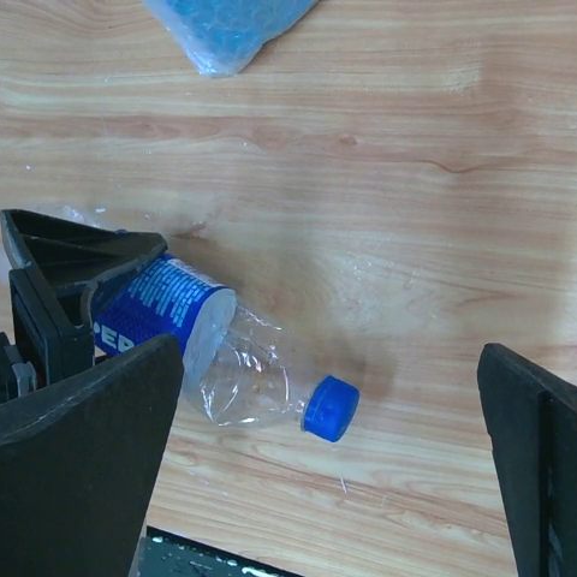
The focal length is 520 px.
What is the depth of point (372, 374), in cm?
28.8
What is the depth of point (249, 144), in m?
0.30
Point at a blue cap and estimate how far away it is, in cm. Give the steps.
Pixel: (333, 402)
Opposite edges: (319, 435), (343, 381)
Span in the image = sqrt((343 - 319)^2 + (435 - 381)^2) = 59 px
True span ≈ 3.0 cm
Depth = focal length * true span / span in the image = 520 * 3.0 / 59 = 26.4 cm
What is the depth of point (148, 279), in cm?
27.4
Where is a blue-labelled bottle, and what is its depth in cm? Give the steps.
Pixel: (256, 384)
Opposite edges: (198, 407), (259, 314)
Span in the image = sqrt((259 - 198)^2 + (407 - 314)^2) = 111 px
True span ≈ 7.0 cm
Depth = focal length * true span / span in the image = 520 * 7.0 / 111 = 32.8 cm
